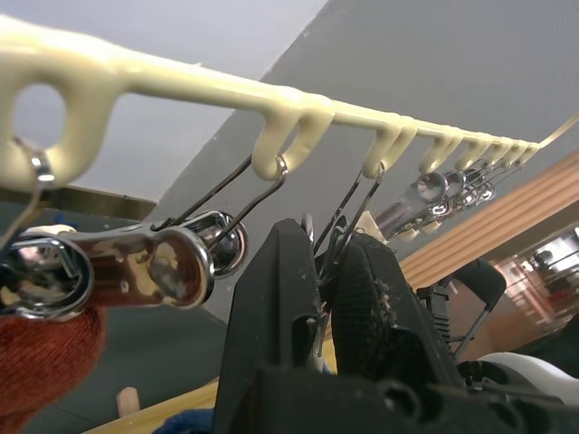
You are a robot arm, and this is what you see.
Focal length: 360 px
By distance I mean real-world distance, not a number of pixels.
**Question:** how far apart the point at x=310, y=295 and the point at x=441, y=247
**Answer:** approximately 0.431 metres

**Question:** Looking at this photo, is the point at x=302, y=147 or the point at x=190, y=85 farther from where the picture was taken?
**Answer:** the point at x=302, y=147

**Question:** Need to know how much deeper the point at x=441, y=247 is than the point at x=299, y=250.
**Answer:** approximately 0.375 metres

**Question:** Figure out whether the point at x=450, y=261 or the point at x=378, y=316 is nearer the camera.
**Answer:** the point at x=378, y=316

**Question:** Give an estimate of the distance between the point at x=302, y=147 and the point at x=450, y=261.
**Answer:** approximately 0.410 metres

**Question:** Work out how far the point at x=310, y=295 is from the camera's viewpoint.
**Answer:** approximately 0.067 metres

**Question:** I'd like to know the distance between the point at x=190, y=85 and the point at x=378, y=316.
**Answer:** approximately 0.054 metres

